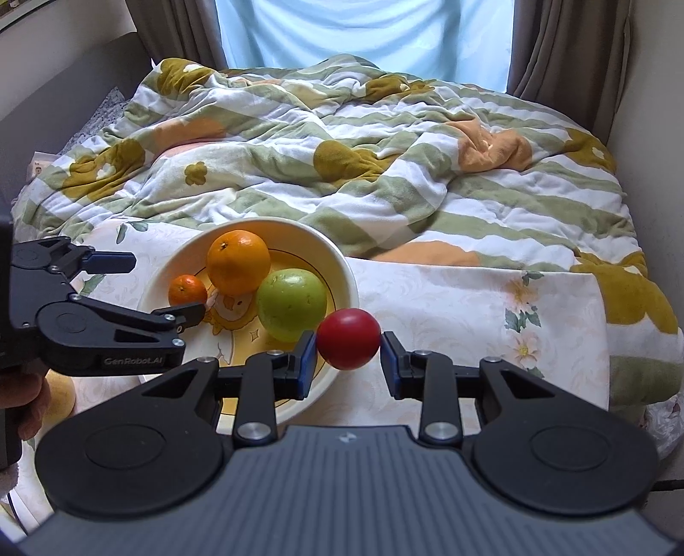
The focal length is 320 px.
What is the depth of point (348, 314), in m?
0.138
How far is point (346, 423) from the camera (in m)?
0.206
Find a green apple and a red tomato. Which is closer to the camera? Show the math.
Green apple: at (290, 298), depth ≈ 21.4 cm
Red tomato: at (347, 336), depth ≈ 13.1 cm
Comparison: 13.1 < 21.4
Answer: red tomato
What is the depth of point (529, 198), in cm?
58.3
